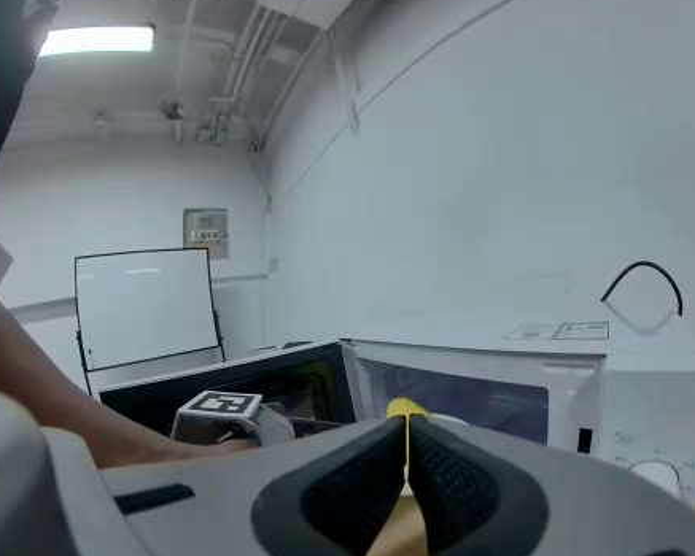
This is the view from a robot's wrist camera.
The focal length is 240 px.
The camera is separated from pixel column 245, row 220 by 96.9 inches.
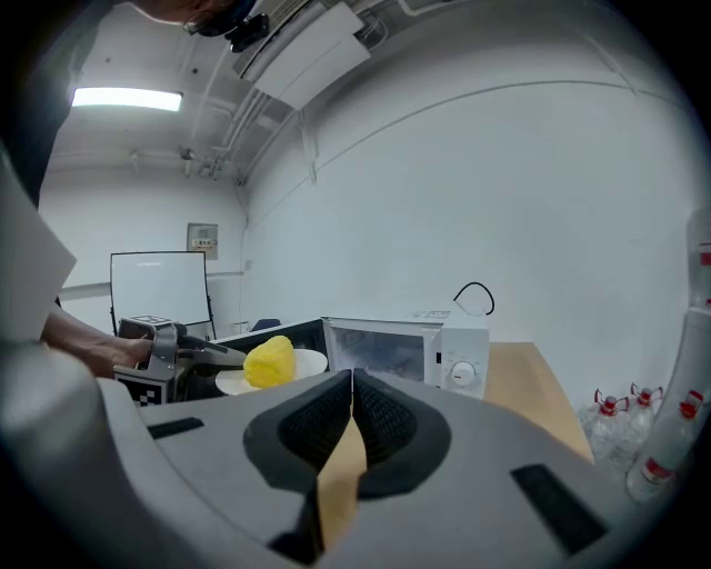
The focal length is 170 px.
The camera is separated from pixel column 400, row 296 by 35.2 inches.
